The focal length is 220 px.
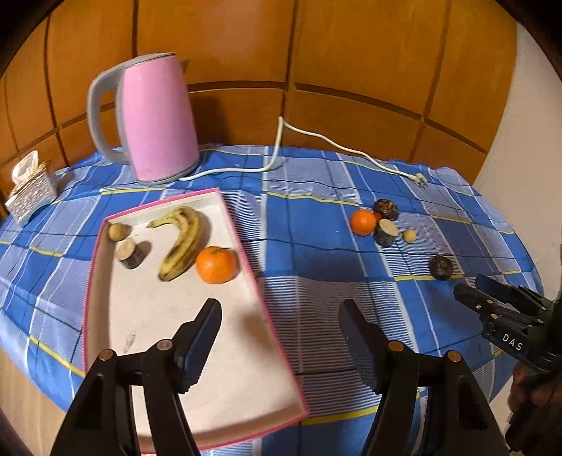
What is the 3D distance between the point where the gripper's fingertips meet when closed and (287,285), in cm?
9.8

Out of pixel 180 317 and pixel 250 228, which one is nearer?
pixel 180 317

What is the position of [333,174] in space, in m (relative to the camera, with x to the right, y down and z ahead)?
(0.110, -0.143, 0.414)

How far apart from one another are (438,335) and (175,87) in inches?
20.51

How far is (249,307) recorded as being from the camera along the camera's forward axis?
0.206 m

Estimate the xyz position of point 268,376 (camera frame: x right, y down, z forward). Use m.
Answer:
(-0.010, 0.115, 0.162)

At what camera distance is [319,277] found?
0.242 m

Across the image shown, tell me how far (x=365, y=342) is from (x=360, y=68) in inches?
21.49

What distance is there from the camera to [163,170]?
0.325 m

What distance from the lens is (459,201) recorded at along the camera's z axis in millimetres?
445

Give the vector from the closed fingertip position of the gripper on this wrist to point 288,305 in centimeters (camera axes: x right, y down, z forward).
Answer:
(0.9, 2.8, 8.3)

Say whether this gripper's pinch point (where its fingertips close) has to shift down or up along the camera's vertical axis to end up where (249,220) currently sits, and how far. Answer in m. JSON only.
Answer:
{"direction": "up", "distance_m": 0.066}

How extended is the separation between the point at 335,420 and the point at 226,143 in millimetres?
572

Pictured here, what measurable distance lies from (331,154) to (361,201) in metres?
0.172

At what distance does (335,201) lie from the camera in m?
0.355

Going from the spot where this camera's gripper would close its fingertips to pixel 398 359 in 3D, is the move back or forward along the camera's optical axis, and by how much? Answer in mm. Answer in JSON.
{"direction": "back", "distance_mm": 67}

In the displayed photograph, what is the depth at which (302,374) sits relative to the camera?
166 mm

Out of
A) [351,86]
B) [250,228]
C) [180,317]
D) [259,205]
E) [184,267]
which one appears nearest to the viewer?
[180,317]

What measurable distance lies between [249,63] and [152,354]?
51.9 cm

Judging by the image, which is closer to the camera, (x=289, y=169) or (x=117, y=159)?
(x=117, y=159)

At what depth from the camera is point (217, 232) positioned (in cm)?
27.4

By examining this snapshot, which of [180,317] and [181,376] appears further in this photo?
[180,317]

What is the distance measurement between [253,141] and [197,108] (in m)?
0.168

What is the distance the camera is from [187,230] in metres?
0.237

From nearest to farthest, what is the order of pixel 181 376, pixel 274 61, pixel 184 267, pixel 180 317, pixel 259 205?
pixel 181 376, pixel 180 317, pixel 184 267, pixel 259 205, pixel 274 61

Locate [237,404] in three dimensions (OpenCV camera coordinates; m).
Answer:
(-0.035, 0.135, 0.143)

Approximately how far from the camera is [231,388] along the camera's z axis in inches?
5.99
